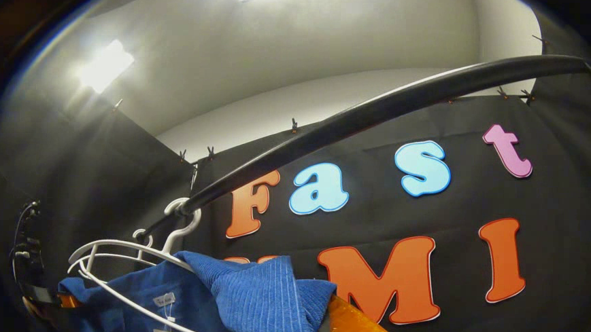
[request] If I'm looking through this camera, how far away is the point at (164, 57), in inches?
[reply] Close to 69.1 in.
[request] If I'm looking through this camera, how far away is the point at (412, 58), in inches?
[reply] Close to 62.4 in.
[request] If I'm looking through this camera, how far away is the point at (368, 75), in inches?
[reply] Close to 68.9 in.
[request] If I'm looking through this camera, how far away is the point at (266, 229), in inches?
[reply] Close to 30.0 in.
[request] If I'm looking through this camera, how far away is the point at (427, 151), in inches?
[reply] Close to 26.6 in.
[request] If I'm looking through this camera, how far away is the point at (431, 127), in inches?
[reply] Close to 28.9 in.
